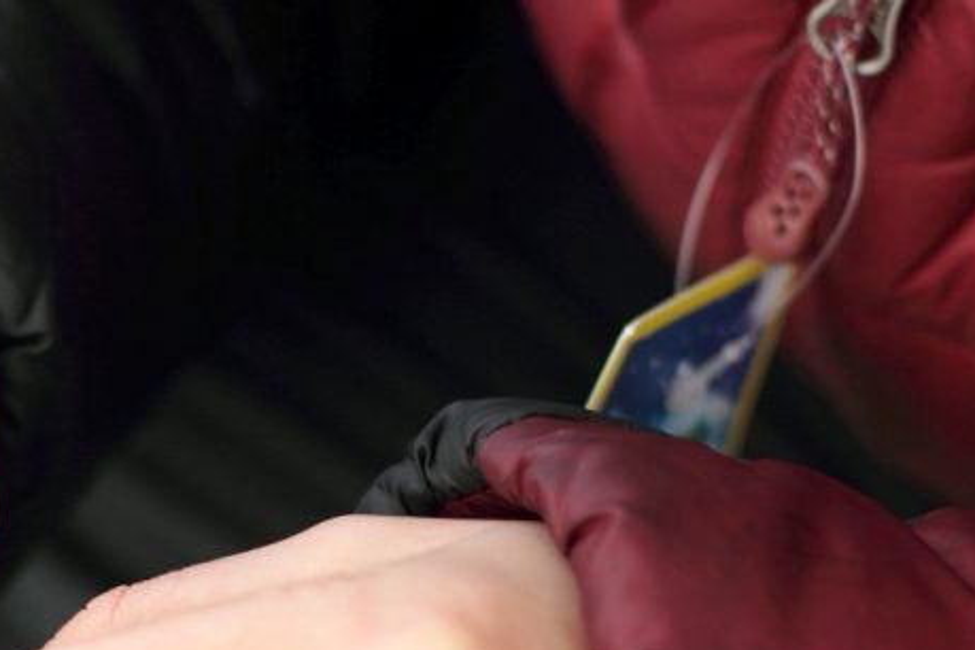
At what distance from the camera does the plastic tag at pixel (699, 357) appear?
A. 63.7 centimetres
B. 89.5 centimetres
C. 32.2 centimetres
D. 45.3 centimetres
C

